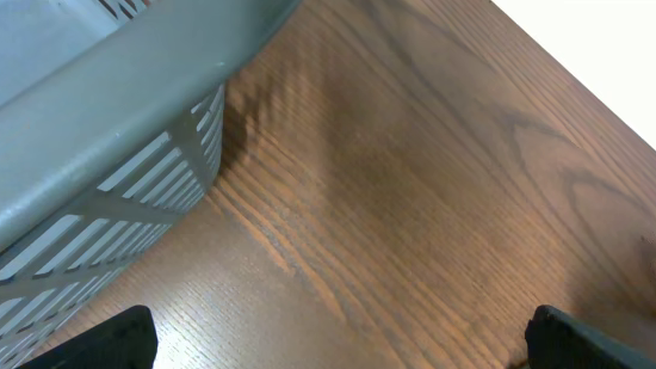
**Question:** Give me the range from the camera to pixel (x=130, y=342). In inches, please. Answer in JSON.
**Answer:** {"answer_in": 3.5}

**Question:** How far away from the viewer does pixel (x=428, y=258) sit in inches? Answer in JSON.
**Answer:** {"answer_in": 13.8}

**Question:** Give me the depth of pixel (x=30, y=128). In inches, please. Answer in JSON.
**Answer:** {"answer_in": 3.1}

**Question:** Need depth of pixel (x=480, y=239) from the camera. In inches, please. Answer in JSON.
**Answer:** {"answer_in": 14.2}

